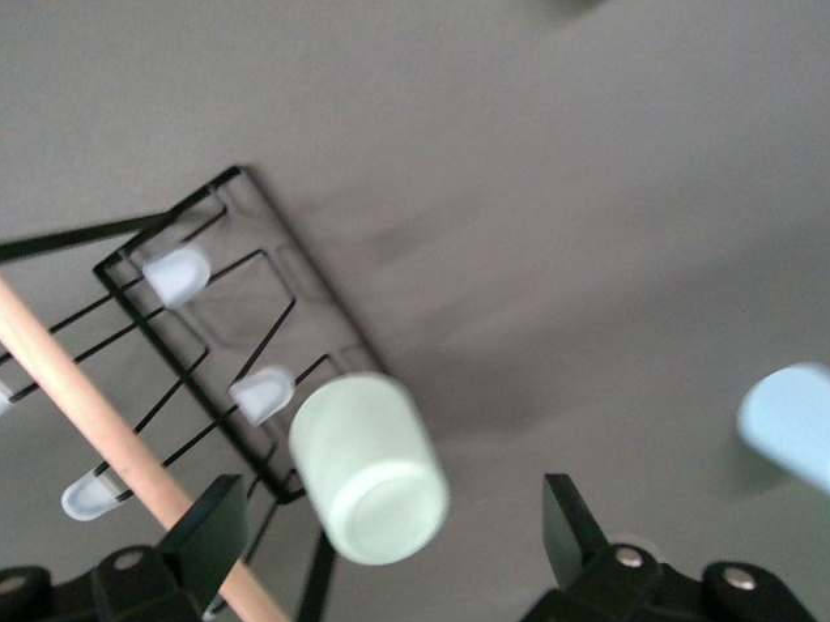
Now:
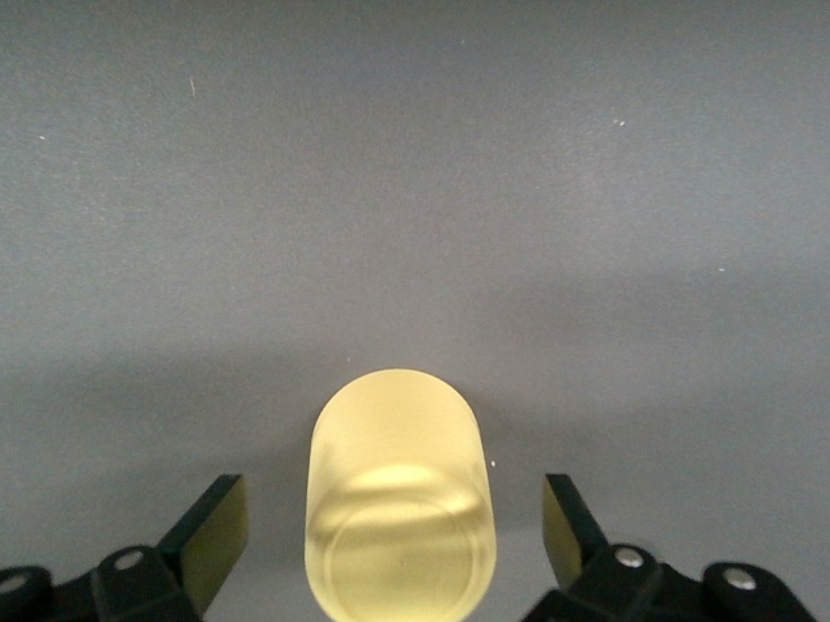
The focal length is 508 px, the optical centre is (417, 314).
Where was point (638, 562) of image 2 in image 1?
on the gripper
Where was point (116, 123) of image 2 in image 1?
out of view
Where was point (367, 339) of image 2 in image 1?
out of view
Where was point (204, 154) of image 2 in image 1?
out of view
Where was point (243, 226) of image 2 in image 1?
out of view
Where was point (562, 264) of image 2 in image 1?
out of view
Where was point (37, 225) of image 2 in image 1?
out of view
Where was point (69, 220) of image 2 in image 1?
out of view
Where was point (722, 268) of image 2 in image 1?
out of view
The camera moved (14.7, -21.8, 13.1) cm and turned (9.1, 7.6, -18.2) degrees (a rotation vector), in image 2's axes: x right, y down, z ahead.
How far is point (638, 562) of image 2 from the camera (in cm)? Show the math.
In image 1: it moves with the camera, so can't triangulate
Depth ≈ 10.1 cm
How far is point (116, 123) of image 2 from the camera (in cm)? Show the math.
In image 1: out of view, so can't triangulate
Depth ≈ 19.9 cm
